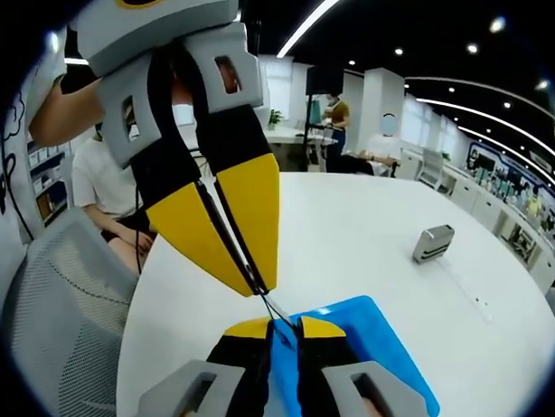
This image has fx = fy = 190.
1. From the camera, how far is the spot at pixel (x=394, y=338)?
12.6 cm
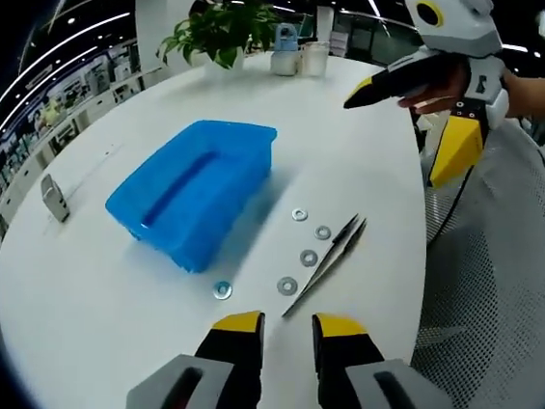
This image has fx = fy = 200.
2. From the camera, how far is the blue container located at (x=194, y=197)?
22.4 cm
